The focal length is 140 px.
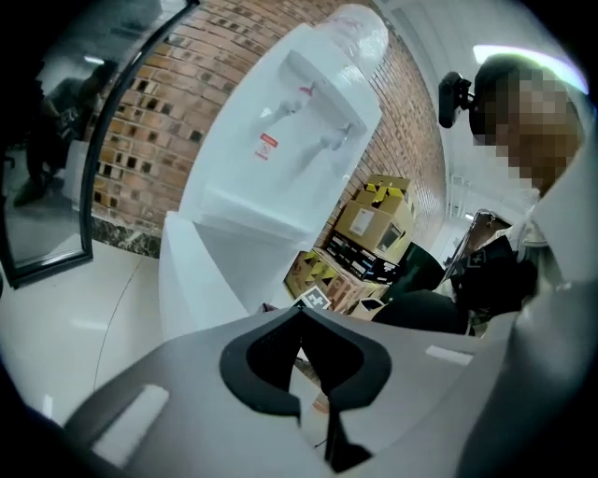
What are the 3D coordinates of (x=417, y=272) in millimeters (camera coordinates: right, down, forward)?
(950, 277, 918)

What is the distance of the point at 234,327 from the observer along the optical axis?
6.7 centimetres

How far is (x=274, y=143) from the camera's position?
23.1 centimetres

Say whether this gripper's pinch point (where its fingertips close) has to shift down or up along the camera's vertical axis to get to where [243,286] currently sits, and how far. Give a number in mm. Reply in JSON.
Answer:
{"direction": "down", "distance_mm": 79}

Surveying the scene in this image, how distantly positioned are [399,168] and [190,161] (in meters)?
1.500

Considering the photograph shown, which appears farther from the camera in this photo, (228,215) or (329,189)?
(329,189)

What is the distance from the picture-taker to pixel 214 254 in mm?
281

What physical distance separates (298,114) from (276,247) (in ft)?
0.987

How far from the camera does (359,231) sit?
2.564 ft

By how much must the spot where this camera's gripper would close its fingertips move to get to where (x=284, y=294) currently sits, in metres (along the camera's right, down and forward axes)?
(-0.093, 0.287, 0.694)

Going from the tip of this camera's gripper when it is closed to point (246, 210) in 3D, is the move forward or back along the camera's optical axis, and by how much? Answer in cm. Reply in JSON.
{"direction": "forward", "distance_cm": 12.1}

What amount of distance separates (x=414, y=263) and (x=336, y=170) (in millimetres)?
1100

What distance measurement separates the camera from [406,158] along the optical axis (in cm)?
103.3

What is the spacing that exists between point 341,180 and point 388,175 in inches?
25.77

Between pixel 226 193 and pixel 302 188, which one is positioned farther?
pixel 302 188

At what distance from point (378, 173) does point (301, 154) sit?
3.152ft

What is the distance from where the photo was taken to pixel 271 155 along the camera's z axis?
9.43 inches

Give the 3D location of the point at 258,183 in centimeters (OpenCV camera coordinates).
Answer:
(-7.6, -10.3, 25.1)

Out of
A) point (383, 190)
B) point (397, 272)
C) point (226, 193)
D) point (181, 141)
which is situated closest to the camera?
point (226, 193)

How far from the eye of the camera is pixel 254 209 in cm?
23.9

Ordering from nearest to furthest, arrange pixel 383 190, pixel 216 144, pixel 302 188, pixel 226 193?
pixel 216 144 < pixel 226 193 < pixel 302 188 < pixel 383 190

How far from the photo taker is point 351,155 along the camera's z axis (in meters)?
0.296

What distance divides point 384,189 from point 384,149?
42.9cm

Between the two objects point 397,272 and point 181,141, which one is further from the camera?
point 397,272

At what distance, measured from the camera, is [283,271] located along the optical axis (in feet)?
1.314

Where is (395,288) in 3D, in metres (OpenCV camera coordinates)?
(0.780, 0.407, 0.969)

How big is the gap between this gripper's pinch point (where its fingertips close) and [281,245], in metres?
0.207
